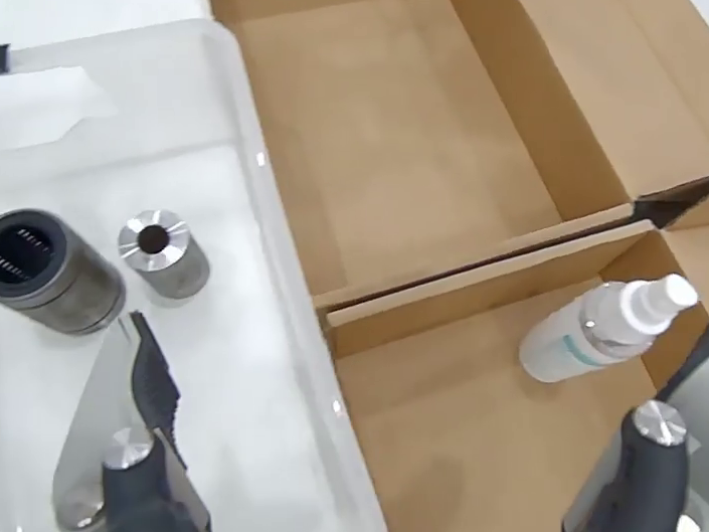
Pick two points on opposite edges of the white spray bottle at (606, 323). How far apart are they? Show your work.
True span: about 4.0 cm
Edges: (589, 289), (625, 361)
Span in pixels = sqrt((625 - 589)^2 + (361 - 289)^2) = 80 px
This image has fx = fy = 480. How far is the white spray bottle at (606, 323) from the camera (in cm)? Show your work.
Depth = focal length * true span / span in pixels = 480 * 4.0 / 80 = 24.0 cm
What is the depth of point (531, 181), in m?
0.373
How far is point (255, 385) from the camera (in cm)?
30.0
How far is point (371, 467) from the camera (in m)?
0.288
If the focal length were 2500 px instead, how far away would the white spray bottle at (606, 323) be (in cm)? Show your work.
Depth = focal length * true span / span in pixels = 2500 * 4.0 / 80 = 125.0 cm
